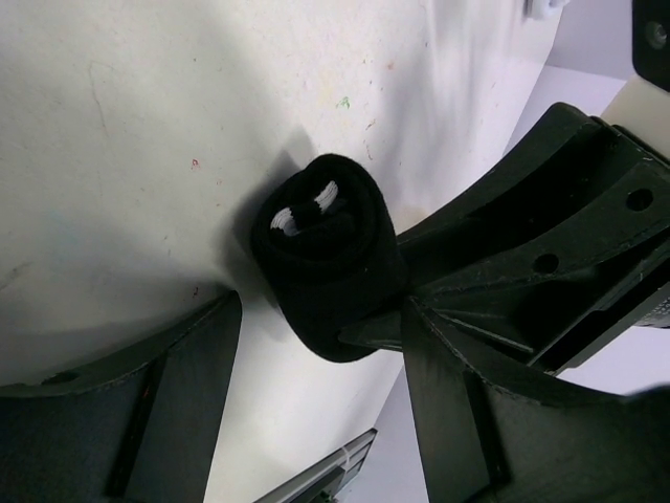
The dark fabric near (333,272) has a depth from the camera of 4.5 inches.
